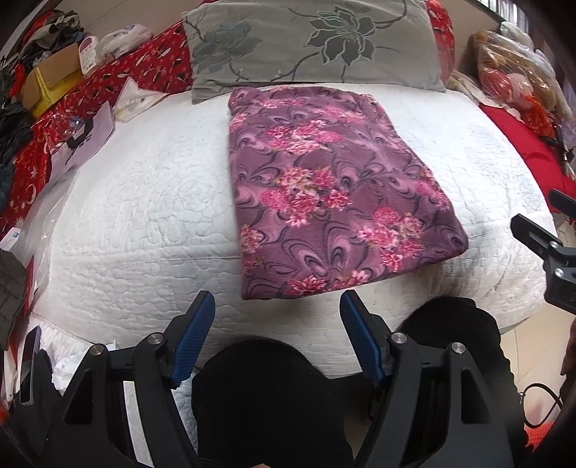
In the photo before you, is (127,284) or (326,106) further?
(326,106)

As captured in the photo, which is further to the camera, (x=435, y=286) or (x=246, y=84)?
(x=246, y=84)

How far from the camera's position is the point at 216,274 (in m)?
0.183

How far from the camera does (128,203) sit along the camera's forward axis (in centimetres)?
24.2

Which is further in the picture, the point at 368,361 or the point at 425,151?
the point at 425,151

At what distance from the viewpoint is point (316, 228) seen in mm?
165

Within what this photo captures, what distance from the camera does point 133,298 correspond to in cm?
17.7

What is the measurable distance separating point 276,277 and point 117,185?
0.302 metres

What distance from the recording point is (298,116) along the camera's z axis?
23.9 centimetres

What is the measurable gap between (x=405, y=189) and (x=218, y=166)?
8.40 inches

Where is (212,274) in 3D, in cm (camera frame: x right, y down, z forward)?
(-6.1, 3.1, 18.3)

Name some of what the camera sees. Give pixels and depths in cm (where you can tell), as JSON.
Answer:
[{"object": "white quilted bed", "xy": [144, 202], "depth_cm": 23.8}, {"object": "cardboard box", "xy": [50, 76]}]

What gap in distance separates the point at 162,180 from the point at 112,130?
0.424 m

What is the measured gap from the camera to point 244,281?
0.155 meters

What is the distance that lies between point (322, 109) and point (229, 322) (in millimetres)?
272

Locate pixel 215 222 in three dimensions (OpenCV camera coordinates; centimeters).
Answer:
(-6.5, -1.6, 20.7)

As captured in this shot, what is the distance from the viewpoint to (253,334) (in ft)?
0.575

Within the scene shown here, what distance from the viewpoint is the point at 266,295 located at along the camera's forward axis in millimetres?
151
